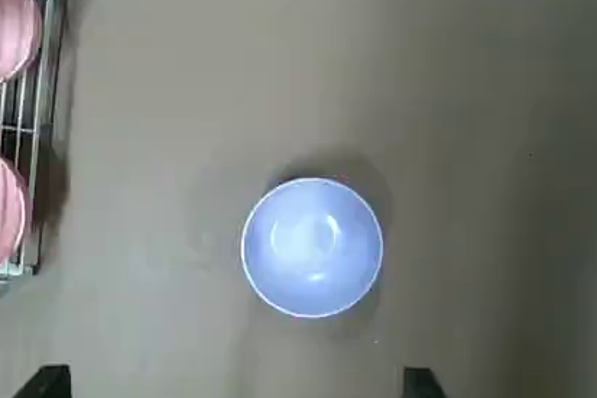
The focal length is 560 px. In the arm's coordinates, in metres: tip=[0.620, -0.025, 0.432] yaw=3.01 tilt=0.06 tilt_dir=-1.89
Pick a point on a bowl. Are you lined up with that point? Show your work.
Bowl: pixel (311, 236)
Going straight down, the gripper lands at: (263, 218)
Gap right in the image: about 0.049 m
Gap up in the image: about -0.021 m
Image right, in the arm's axes = (cos(yaw), sin(yaw)) = (cos(3.01), sin(3.01)) = (-0.991, 0.131)
Image up, in the arm's axes = (-sin(yaw), cos(yaw)) = (-0.131, -0.991)
Move = gap right * image right + gap up * image up = 0.049 * (-0.991, 0.131) + (-0.021) * (-0.131, -0.991) = (-0.046, 0.027) m
Goal = tip + move = (0.620, -0.025) + (-0.046, 0.027) = (0.574, 0.002) m
Length of the move = sqrt((-0.046)^2 + 0.027^2) = 0.053 m
Lined up (within 0.02 m)? 0.053 >= 0.02, so no
